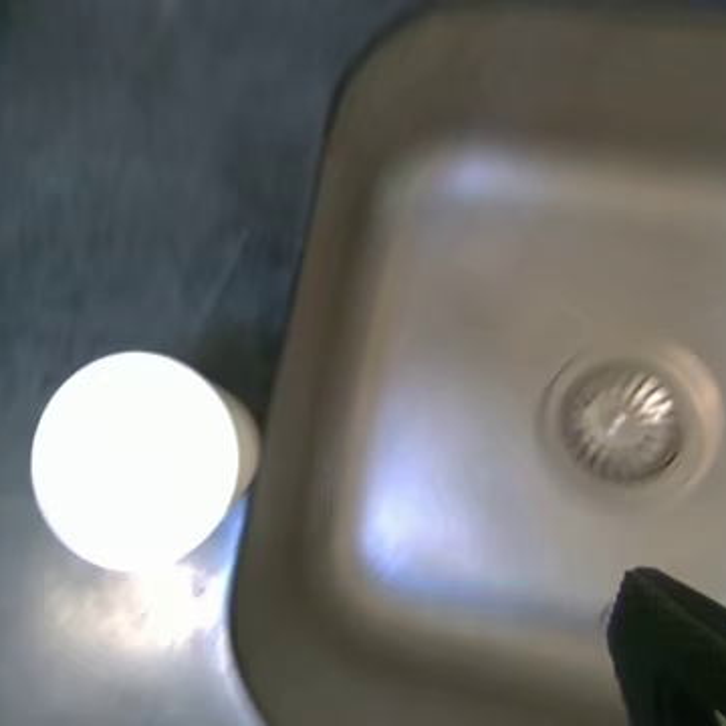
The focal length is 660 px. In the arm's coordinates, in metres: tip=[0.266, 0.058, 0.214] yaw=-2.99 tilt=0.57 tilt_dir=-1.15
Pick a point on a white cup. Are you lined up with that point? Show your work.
White cup: pixel (138, 462)
Spot straight below the gripper: (377, 463)
Gap right in the image ≈ -0.074 m
Gap up in the image ≈ 0.004 m
Image right, in the arm's axes = (cos(yaw), sin(yaw)) = (cos(-2.99), sin(-2.99)) = (-0.989, -0.151)
Image up, in the arm's axes = (-sin(yaw), cos(yaw)) = (0.151, -0.989)
Move = gap right × image right + gap up × image up = -0.074 × (-0.989, -0.151) + 0.004 × (0.151, -0.989) = (0.074, 0.007) m
Target = tip + move = (0.266, 0.058) + (0.074, 0.007) = (0.340, 0.065) m
Length of the move = √(0.074² + 0.007²) = 0.074 m
Lined up (within 0.02 m)? 0.074 ≥ 0.02, so no
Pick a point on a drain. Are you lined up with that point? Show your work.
Drain: pixel (628, 412)
Spot straight below the gripper: (377, 463)
Gap right in the image ≈ 0.107 m
Gap up in the image ≈ 0.026 m
Image right, in the arm's axes = (cos(yaw), sin(yaw)) = (cos(-2.99), sin(-2.99)) = (-0.989, -0.151)
Image up, in the arm's axes = (-sin(yaw), cos(yaw)) = (0.151, -0.989)
Move = gap right × image right + gap up × image up = 0.107 × (-0.989, -0.151) + 0.026 × (0.151, -0.989) = (-0.102, -0.042) m
Target = tip + move = (0.266, 0.058) + (-0.102, -0.042) = (0.164, 0.016) m
Length of the move = √((-0.102)² + (-0.042)²) = 0.110 m
Lined up (within 0.02 m)? 0.110 ≥ 0.02, so no
